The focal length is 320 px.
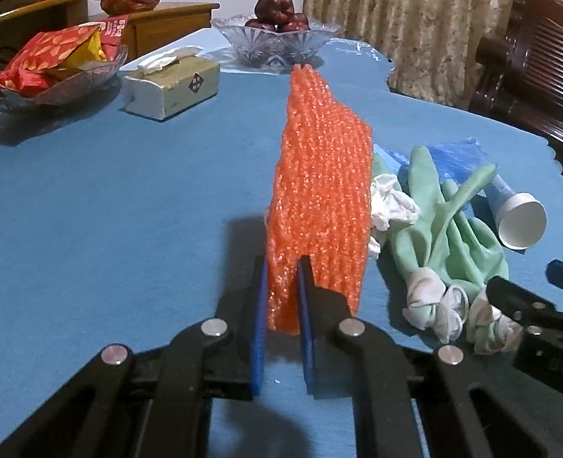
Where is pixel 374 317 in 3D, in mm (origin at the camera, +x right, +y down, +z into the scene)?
(58, 57, 194)

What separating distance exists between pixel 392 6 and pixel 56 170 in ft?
7.391

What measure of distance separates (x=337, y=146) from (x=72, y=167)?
29.4cm

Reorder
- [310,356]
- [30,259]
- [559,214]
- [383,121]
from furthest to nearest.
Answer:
[383,121] > [559,214] > [30,259] > [310,356]

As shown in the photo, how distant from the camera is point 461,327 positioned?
171 millimetres

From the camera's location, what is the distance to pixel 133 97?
0.374 metres

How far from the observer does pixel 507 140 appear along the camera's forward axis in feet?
1.295

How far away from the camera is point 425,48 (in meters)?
1.752

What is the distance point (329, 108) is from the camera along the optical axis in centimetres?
15.5

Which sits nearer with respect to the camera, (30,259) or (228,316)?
(228,316)

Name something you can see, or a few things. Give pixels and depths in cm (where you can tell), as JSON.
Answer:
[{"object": "blue table", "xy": [44, 212], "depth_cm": 24.0}, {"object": "tissue box", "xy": [172, 89], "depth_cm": 35.7}, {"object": "orange foam net", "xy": [322, 180]}, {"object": "glass fruit bowl", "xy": [277, 39]}, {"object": "dark wooden chair", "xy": [557, 76]}]

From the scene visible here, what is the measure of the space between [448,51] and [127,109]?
2.075m

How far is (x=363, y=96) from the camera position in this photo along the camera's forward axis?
447 millimetres

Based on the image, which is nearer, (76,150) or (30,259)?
(30,259)

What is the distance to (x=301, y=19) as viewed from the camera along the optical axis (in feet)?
1.851

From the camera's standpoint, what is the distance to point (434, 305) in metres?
0.173

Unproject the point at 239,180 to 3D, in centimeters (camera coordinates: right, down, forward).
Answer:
(-3.9, -4.5, 29.4)

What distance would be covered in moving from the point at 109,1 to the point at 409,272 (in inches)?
54.51
